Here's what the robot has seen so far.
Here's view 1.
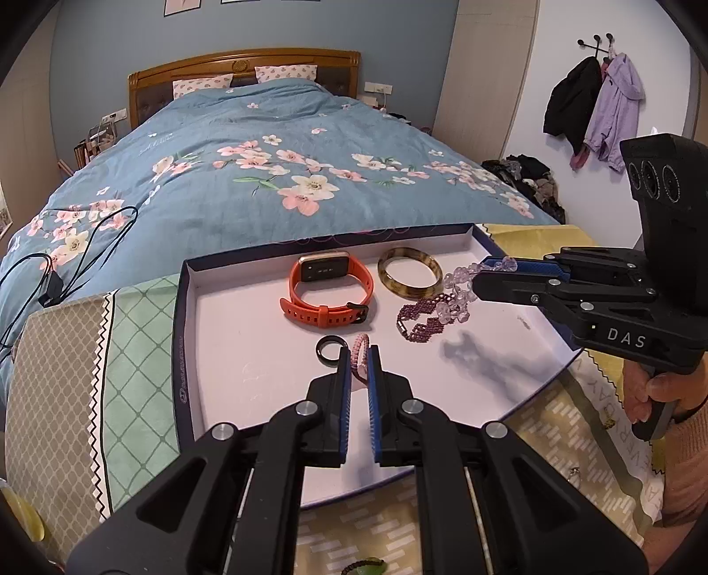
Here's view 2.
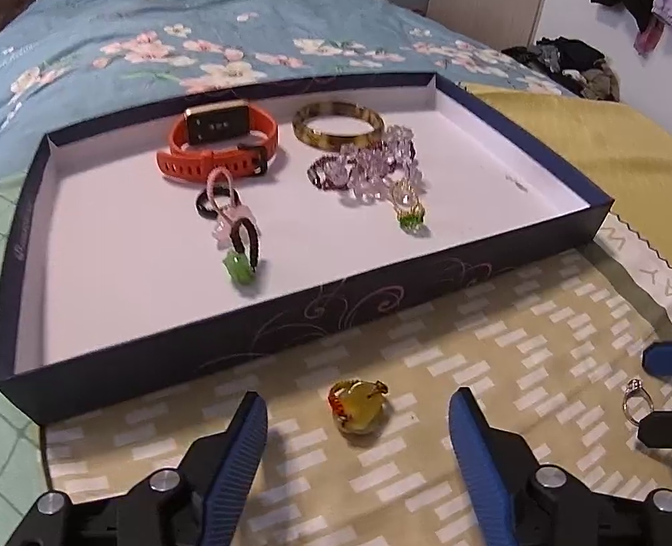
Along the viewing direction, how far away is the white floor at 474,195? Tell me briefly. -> Close to 23.4 cm.
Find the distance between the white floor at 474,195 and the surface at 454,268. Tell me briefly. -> approx 9.2 cm
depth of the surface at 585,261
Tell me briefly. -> Roughly 20.4 cm from the viewpoint.
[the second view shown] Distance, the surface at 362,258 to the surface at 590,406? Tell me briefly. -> Just about 12.0 cm.
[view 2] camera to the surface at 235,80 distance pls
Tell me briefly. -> Somewhere near 49.7 cm.
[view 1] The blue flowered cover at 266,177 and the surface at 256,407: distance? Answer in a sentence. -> It comes to 43.9 cm.
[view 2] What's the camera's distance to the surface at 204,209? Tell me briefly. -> Approximately 19.9 cm.
